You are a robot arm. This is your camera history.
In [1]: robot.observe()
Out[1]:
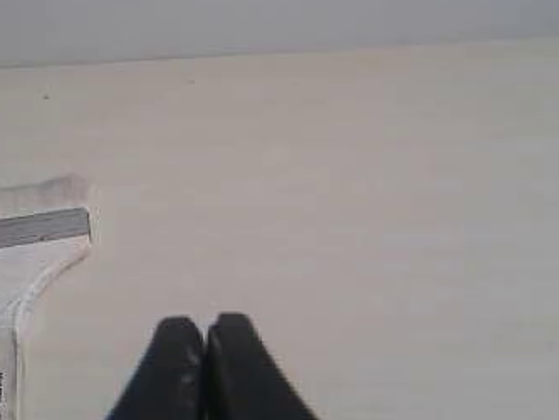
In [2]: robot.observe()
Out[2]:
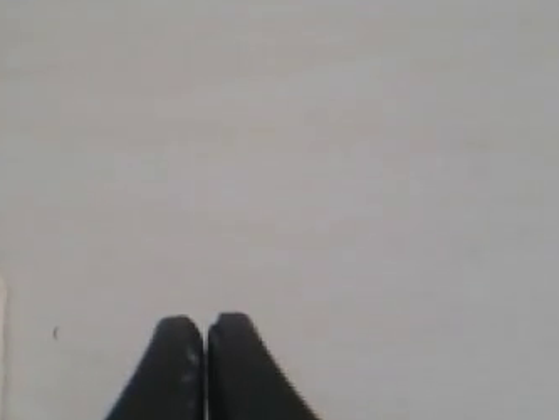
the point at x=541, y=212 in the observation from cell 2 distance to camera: 32 centimeters
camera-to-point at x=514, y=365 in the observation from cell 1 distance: 40 centimeters
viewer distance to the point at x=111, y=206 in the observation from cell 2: 34 centimeters
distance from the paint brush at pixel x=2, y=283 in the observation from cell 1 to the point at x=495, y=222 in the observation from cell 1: 28 centimeters
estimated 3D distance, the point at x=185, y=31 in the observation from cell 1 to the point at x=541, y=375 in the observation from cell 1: 40 centimeters
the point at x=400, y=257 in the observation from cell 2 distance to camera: 32 centimeters
